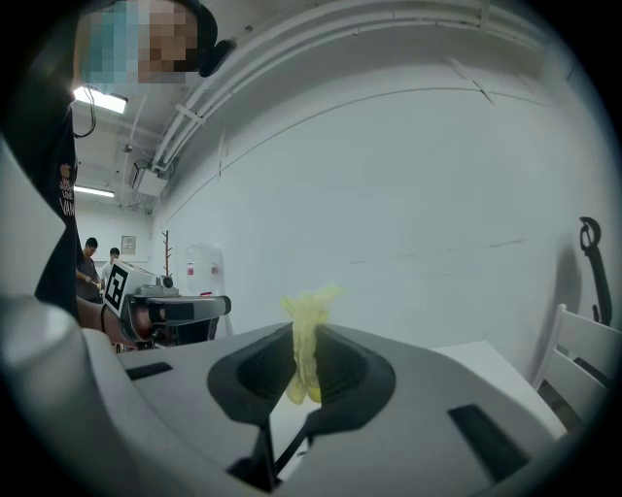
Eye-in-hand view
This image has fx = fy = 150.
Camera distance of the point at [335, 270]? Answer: It's roughly 768 millimetres from the lens.
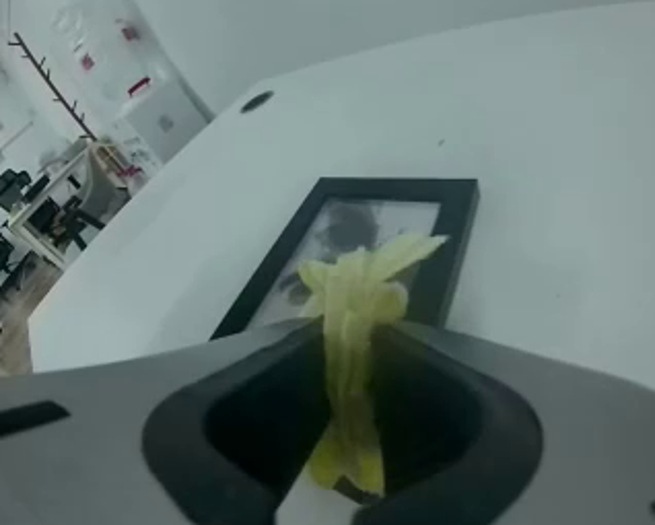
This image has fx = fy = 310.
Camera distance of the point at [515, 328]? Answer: It's roughly 124 millimetres from the lens.
